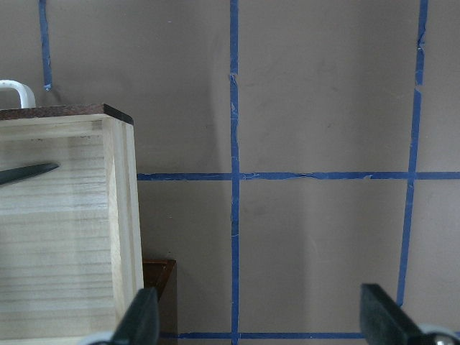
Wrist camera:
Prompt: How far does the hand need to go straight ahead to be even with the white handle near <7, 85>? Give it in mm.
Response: 165 millimeters in the pointing direction.

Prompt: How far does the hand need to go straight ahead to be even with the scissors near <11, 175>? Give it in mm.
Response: 183 millimeters in the pointing direction.

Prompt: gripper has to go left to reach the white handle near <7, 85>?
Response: Yep.

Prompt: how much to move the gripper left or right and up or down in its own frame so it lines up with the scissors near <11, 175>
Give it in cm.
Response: It's 23.7 centimeters to the left and 3.9 centimeters up.

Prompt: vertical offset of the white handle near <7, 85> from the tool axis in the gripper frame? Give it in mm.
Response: Move 126 millimeters up.

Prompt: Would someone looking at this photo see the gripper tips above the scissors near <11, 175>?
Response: Nope.

